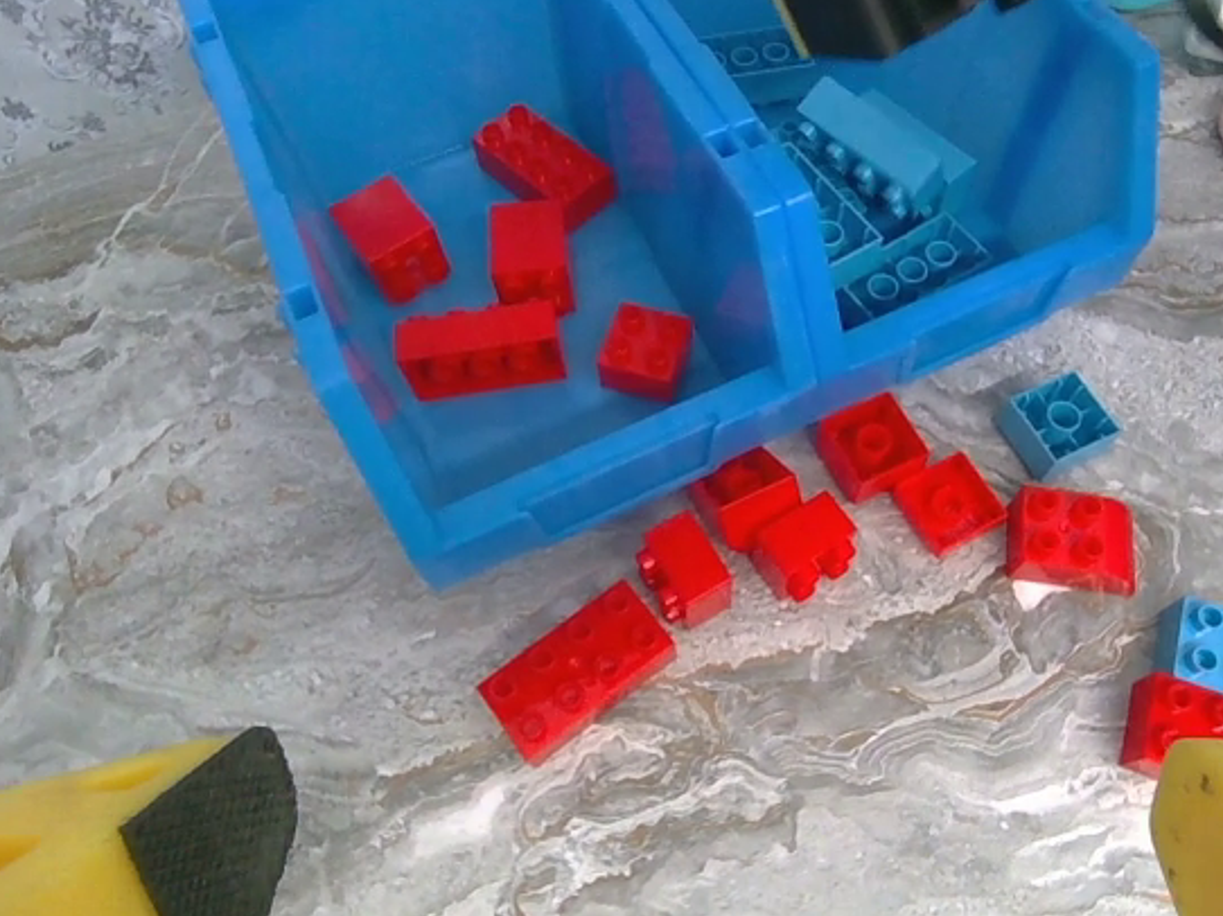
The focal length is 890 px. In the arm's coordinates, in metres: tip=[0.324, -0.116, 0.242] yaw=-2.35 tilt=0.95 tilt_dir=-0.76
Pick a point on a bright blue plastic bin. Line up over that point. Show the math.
Bright blue plastic bin: at (357, 50)
Going straight down, the gripper lands at: (726, 894)
Offset right in the picture ~ -0.154 m
Offset up in the picture ~ 0.317 m
Picture right, in the arm's axes = (cos(yaw), sin(yaw)) = (cos(-2.35), sin(-2.35)) = (-0.703, -0.711)
Picture up, in the arm's axes = (-sin(yaw), cos(yaw)) = (0.711, -0.703)
Move = offset right * picture right + offset up * picture up = -0.154 * (-0.703, -0.711) + 0.317 * (0.711, -0.703) = (0.334, -0.113) m
Goal = tip + move = (0.324, -0.116) + (0.334, -0.113) = (0.658, -0.229) m
Length of the move = sqrt(0.334**2 + (-0.113)**2) = 0.353 m
Lined up to begin with (within 0.02 m)? 0.353 >= 0.02, so no
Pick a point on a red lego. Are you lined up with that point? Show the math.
Red lego: at (551, 691)
Going straight down, the gripper lands at: (726, 894)
Offset right in the picture ~ -0.059 m
Offset up in the picture ~ 0.061 m
Picture right, in the arm's axes = (cos(yaw), sin(yaw)) = (cos(-2.35), sin(-2.35)) = (-0.703, -0.711)
Picture up, in the arm's axes = (-sin(yaw), cos(yaw)) = (0.711, -0.703)
Move = offset right * picture right + offset up * picture up = -0.059 * (-0.703, -0.711) + 0.061 * (0.711, -0.703) = (0.085, -0.001) m
Goal = tip + move = (0.324, -0.116) + (0.085, -0.001) = (0.409, -0.117) m
Length of the move = sqrt(0.085**2 + (-0.001)**2) = 0.085 m
Lined up (within 0.02 m)? 0.085 >= 0.02, so no
